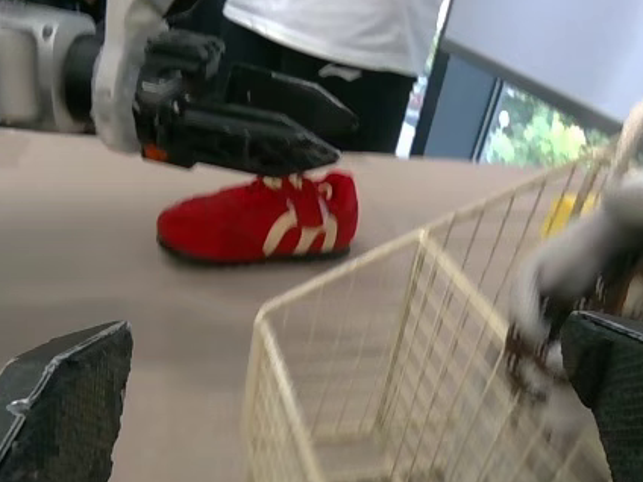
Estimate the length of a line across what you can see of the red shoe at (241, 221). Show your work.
True span: about 14.8 cm
Opposite edges: (159, 226), (357, 214)
Apparent span = sqrt((357 - 159)^2 + (226 - 214)^2) = 198 px
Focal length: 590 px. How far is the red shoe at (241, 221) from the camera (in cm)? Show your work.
Distance = focal length * true span / apparent span = 590 * 14.8 / 198 = 44.1 cm
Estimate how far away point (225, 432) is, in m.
0.309
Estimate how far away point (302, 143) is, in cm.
28.8
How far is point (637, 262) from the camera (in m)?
0.138
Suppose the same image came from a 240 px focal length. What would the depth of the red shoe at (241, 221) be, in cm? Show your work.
Distance = focal length * true span / apparent span = 240 * 14.8 / 198 = 17.9 cm
